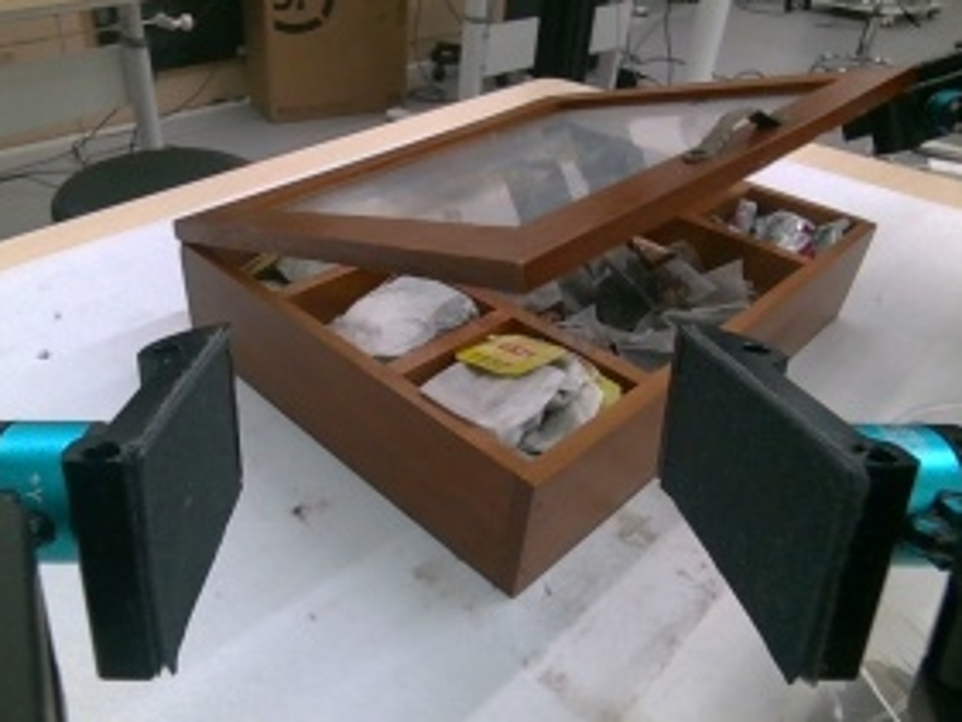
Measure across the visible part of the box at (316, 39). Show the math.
Physical span ≈ 58.2 cm
Edges: (248, 39), (405, 39)
Apparent span = 405 − 248 = 157 px
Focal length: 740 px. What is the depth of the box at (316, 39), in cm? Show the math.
Distance from the camera = focal length × physical span ÷ apparent span = 740 × 58.2 ÷ 157 = 274.3 cm
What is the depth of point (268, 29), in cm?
245.9
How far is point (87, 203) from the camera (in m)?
1.015
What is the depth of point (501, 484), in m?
0.214
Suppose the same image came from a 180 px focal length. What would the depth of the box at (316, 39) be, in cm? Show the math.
Distance from the camera = focal length × physical span ÷ apparent span = 180 × 58.2 ÷ 157 = 66.7 cm
